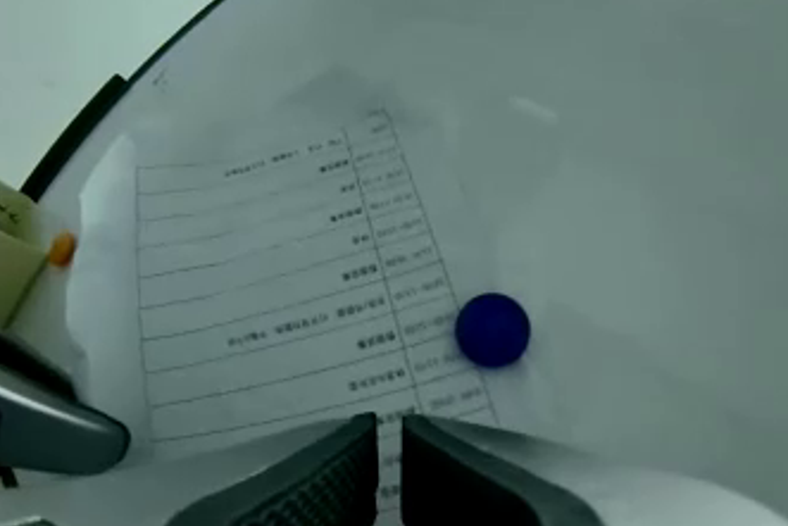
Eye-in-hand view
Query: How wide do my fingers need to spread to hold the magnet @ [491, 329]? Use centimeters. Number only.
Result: 2.8
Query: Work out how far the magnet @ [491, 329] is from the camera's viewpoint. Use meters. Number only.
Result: 0.132
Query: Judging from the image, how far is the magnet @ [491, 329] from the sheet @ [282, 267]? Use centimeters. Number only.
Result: 10.2
